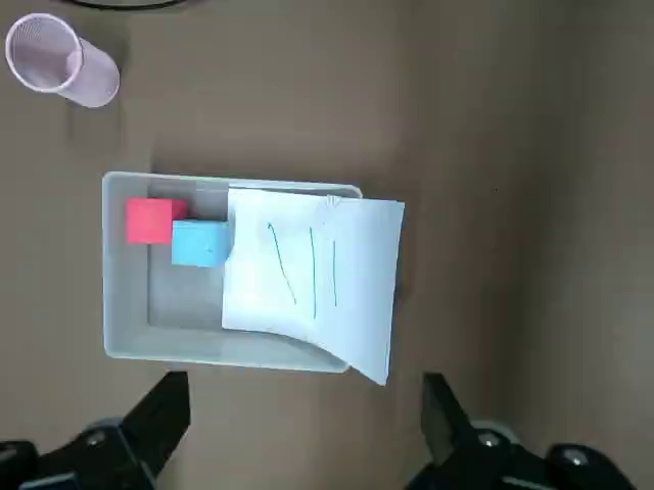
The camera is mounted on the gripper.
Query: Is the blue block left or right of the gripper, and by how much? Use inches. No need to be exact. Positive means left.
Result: 7
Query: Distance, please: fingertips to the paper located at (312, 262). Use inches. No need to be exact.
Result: 17
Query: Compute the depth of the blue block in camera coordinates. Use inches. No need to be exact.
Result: 21
